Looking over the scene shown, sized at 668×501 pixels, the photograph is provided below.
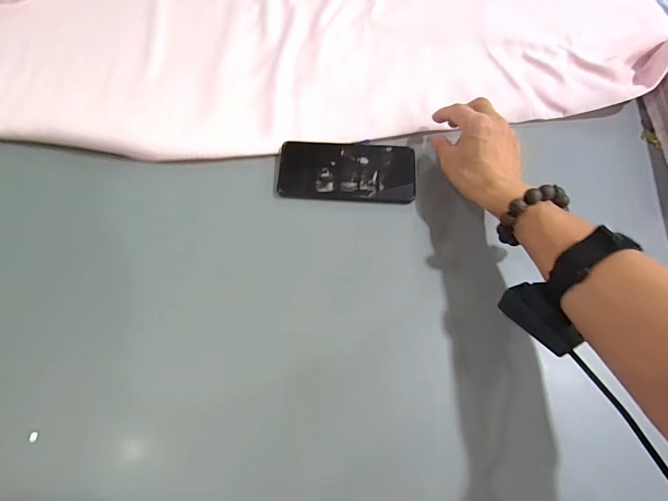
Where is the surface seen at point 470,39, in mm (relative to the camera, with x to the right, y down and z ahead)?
(205, -320, 569)

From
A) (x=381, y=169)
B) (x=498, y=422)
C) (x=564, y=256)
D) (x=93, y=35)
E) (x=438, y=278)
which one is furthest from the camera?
(x=93, y=35)

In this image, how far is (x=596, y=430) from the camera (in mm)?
342

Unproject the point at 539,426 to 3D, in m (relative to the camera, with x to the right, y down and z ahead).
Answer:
(0.188, 0.161, 0.341)

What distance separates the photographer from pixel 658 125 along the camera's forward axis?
0.51 m

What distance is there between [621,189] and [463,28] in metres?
0.33

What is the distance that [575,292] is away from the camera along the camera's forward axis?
28.8cm

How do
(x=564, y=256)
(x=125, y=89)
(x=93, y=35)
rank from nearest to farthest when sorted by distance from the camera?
(x=564, y=256) → (x=125, y=89) → (x=93, y=35)

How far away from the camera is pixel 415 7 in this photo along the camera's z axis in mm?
611

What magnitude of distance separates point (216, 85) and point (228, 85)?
0.02 m

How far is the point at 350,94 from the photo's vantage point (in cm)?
52.0

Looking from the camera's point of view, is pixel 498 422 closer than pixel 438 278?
Yes

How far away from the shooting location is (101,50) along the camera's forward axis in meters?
0.55

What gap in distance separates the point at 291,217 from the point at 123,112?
274 millimetres

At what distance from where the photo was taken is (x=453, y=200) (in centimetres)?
44.9

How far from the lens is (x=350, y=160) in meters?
0.46

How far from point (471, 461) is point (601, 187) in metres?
0.39

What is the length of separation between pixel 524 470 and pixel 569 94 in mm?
464

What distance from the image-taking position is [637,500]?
0.31 meters

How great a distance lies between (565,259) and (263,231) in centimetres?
29.1

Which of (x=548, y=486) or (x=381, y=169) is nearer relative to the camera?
(x=548, y=486)

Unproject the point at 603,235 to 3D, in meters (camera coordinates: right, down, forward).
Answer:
(0.201, -0.011, 0.281)

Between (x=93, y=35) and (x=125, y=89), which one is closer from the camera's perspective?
(x=125, y=89)
